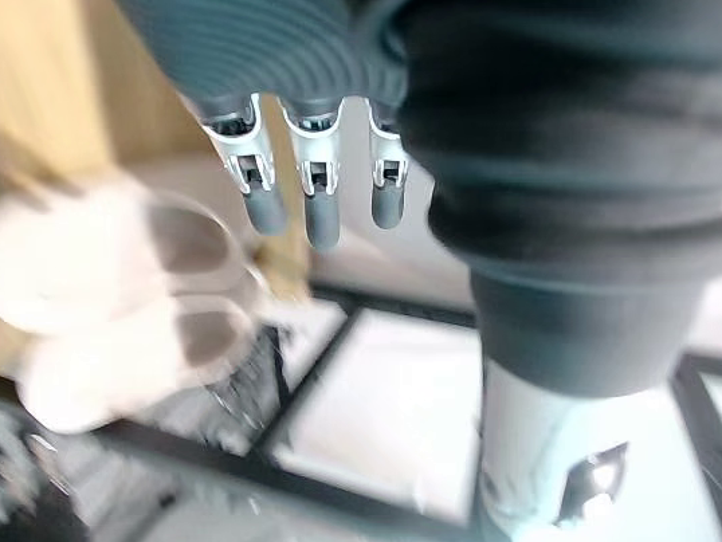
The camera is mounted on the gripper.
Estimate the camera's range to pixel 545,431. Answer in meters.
roughly 0.065m

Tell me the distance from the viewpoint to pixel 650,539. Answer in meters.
roughly 0.261m

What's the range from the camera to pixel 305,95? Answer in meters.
roughly 0.072m

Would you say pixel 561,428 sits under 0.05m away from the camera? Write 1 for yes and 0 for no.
0

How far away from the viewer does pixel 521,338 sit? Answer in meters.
roughly 0.067m

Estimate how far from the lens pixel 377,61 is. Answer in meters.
roughly 0.061m

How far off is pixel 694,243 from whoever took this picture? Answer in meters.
roughly 0.048m

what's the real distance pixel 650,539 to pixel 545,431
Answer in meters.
roughly 0.298m

